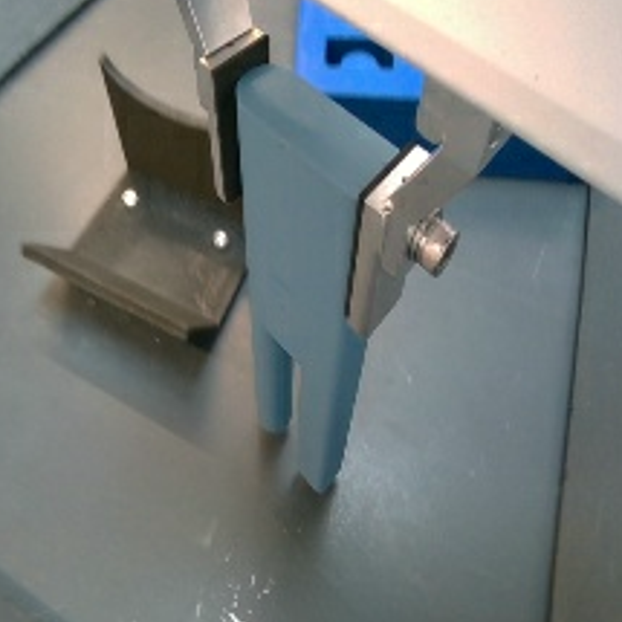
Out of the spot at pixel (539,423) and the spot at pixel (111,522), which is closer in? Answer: The spot at pixel (111,522), it seems.
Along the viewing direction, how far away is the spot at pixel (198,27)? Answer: About 4.8 inches from the camera.
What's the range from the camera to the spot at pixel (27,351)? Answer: 10.8 inches.
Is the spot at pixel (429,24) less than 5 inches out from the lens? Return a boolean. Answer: True
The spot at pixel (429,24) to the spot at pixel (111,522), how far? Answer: Just about 9.1 inches.
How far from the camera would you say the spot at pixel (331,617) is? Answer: 8.5 inches or so.
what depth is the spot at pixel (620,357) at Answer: It's roughly 10.3 inches from the lens.
